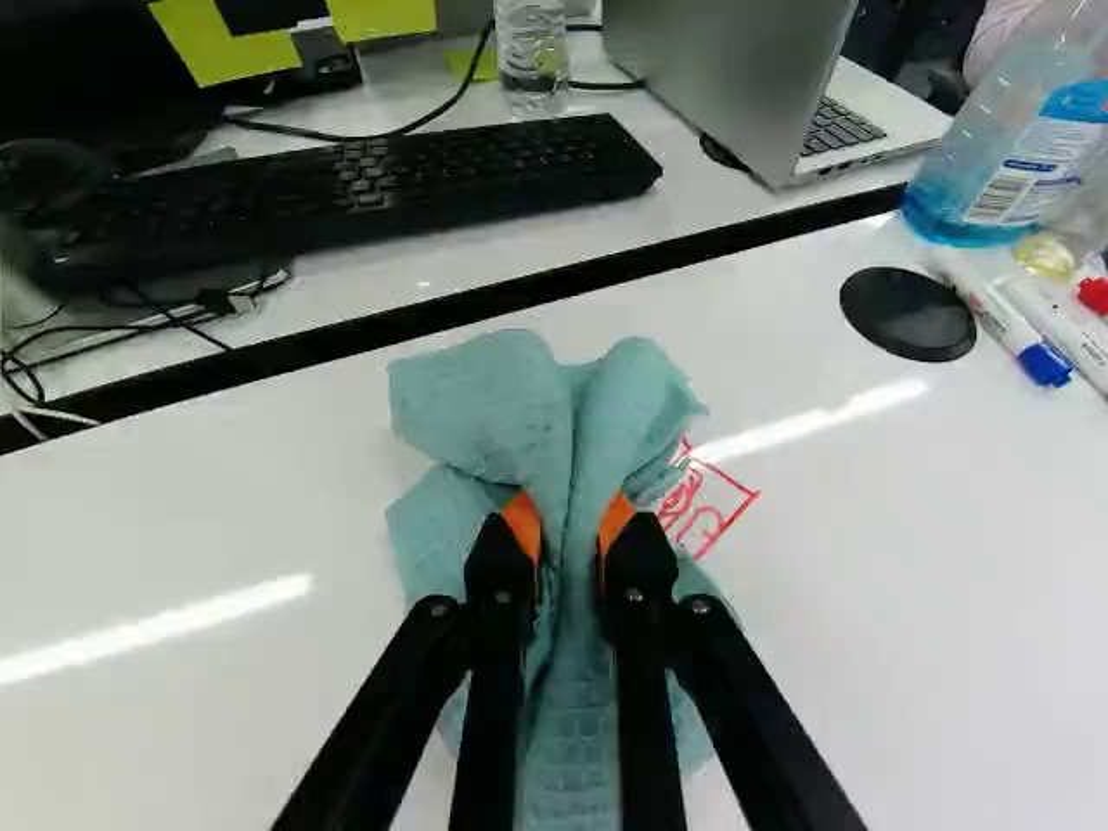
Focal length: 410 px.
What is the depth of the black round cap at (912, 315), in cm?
26.4
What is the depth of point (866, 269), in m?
0.30
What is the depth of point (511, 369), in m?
0.19
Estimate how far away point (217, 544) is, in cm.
20.8
